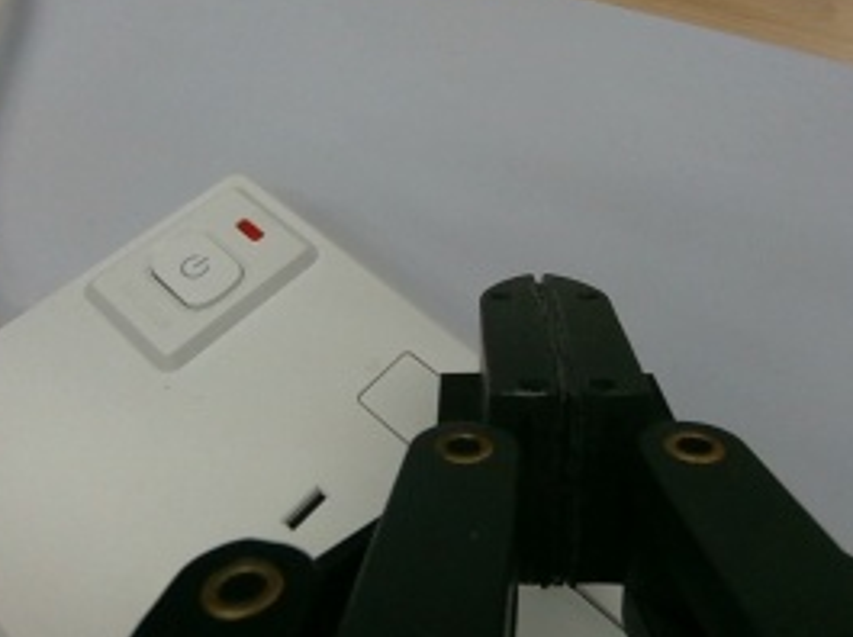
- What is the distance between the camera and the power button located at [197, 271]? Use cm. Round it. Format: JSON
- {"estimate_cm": 14}
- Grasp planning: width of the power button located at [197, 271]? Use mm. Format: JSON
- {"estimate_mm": 12}
